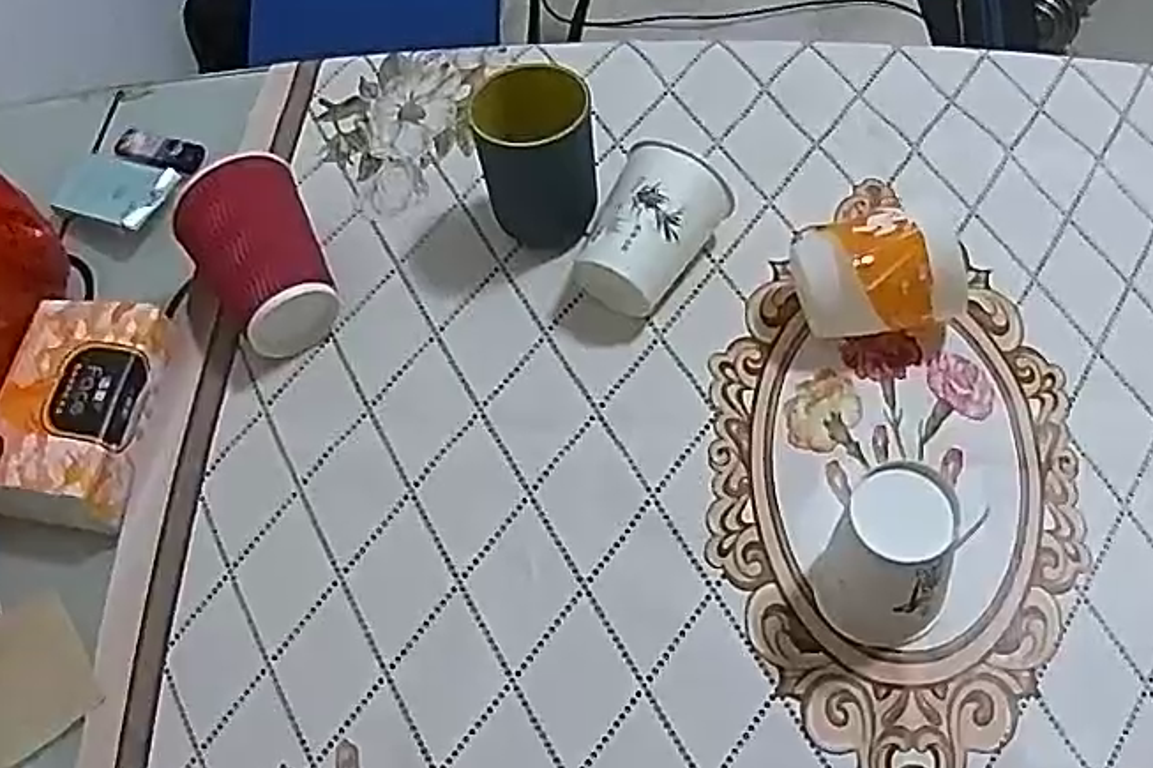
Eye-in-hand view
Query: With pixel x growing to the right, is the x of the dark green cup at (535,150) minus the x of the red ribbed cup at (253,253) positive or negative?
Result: Positive
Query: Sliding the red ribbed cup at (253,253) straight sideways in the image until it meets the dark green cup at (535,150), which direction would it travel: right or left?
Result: Right
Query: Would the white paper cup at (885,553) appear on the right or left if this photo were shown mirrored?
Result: Left
